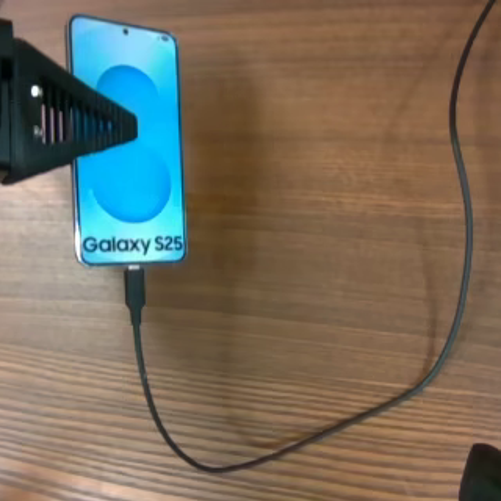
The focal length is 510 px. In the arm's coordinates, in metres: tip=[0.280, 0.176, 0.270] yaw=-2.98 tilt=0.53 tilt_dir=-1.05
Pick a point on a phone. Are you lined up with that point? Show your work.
Phone: pixel (122, 54)
Spot straight below the gripper: (296, 354)
Gap right in the image ≈ -0.098 m
Gap up in the image ≈ 0.184 m
Image right, in the arm's axes = (cos(yaw), sin(yaw)) = (cos(-2.98), sin(-2.98)) = (-0.987, -0.161)
Image up, in the arm's axes = (-sin(yaw), cos(yaw)) = (0.161, -0.987)
Move = gap right × image right + gap up × image up = -0.098 × (-0.987, -0.161) + 0.184 × (0.161, -0.987) = (0.126, -0.166) m
Goal = tip + move = (0.280, 0.176) + (0.126, -0.166) = (0.406, 0.010) m
Distance to move = √(0.126² + (-0.166)²) = 0.208 m
Lined up (within 0.02 m)? 0.208 ≥ 0.02, so no
